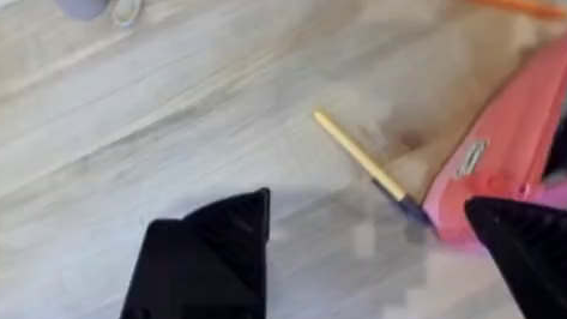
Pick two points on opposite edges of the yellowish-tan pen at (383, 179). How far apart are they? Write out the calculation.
Real span ≈ 14.6 cm
Edge pixels: (315, 111), (427, 223)
Span in the image = √((427 - 315)² + (223 - 111)²) = 158 px
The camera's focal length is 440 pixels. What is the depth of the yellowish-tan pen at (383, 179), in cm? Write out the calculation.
Distance from the camera = focal length × real span / span in the image = 440 × 14.6 / 158 = 40.7 cm
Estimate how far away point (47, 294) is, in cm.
40.9
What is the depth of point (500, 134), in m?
0.332
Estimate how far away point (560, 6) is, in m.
0.415
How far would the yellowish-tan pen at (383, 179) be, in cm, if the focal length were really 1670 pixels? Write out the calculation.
Distance from the camera = focal length × real span / span in the image = 1670 × 14.6 / 158 = 154.3 cm
